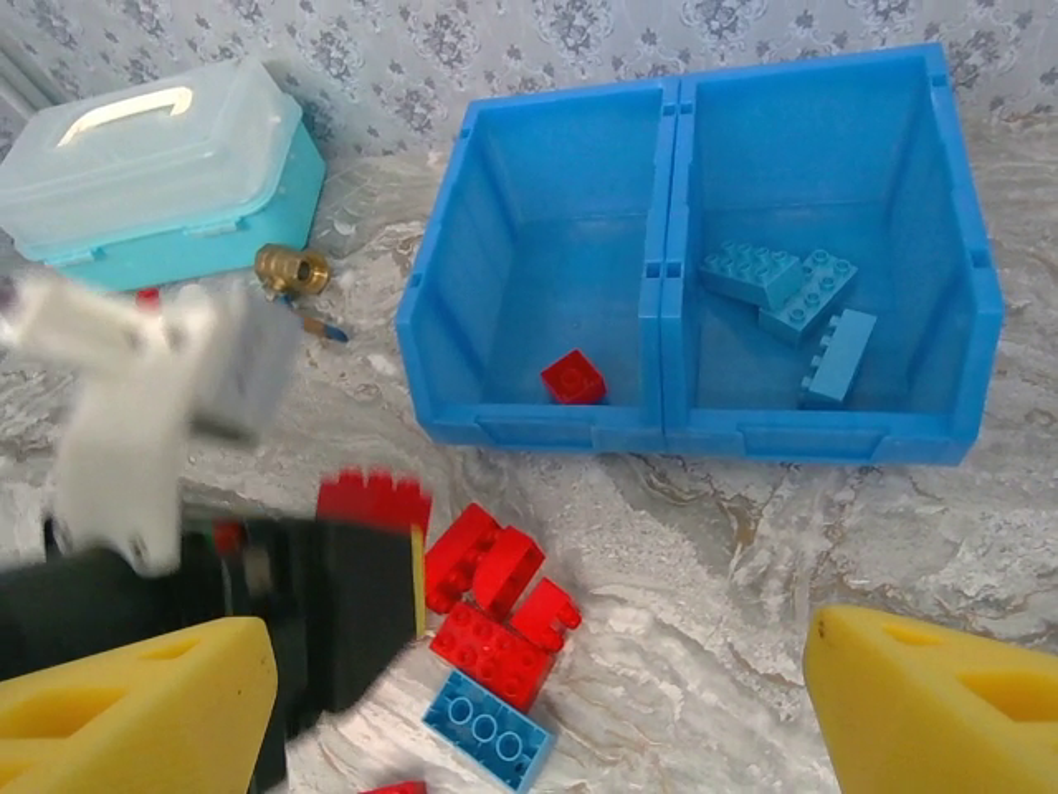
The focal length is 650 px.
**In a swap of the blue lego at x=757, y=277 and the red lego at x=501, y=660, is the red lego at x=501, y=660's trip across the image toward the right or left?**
right

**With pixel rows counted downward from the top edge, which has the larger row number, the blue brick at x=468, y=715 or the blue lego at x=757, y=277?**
the blue brick

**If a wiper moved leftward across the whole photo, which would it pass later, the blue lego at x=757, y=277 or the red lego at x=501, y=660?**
the red lego

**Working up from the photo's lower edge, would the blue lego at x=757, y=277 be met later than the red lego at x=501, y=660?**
yes

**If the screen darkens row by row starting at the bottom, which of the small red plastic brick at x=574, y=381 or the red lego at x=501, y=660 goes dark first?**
the red lego

